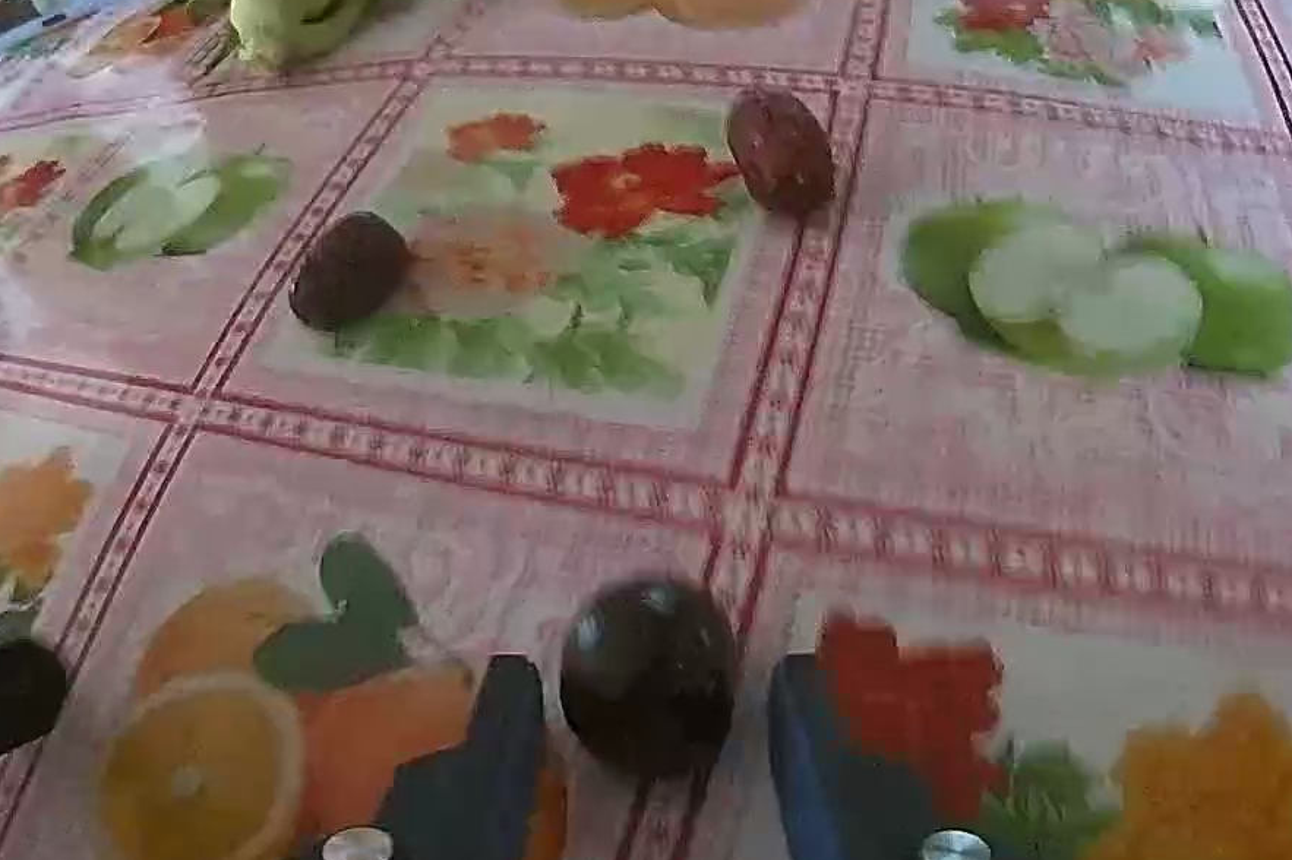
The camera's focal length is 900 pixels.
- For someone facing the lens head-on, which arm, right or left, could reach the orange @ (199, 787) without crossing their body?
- right
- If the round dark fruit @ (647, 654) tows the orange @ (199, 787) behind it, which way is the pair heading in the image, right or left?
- right
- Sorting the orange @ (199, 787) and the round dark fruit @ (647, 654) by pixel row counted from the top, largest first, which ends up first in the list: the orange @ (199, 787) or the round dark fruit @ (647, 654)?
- the orange
